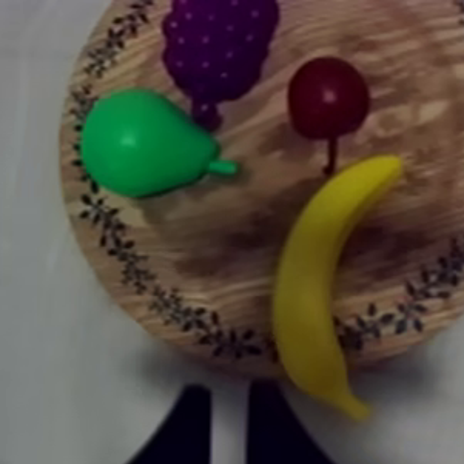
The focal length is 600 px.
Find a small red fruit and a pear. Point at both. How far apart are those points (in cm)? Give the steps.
Small red fruit: pixel (329, 96), depth ≈ 31.2 cm
Pear: pixel (139, 144), depth ≈ 32.2 cm
Difference in the image plane ≈ 10.7 cm
Depth difference = 32.2 - 31.2 = 1.0 cm
Distance = √(difference in the image plane² + depth difference²) = √(10.7² + 1.0²) = 10.7 cm
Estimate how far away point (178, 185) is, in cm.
35.4
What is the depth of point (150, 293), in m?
0.363
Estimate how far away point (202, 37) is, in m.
0.320
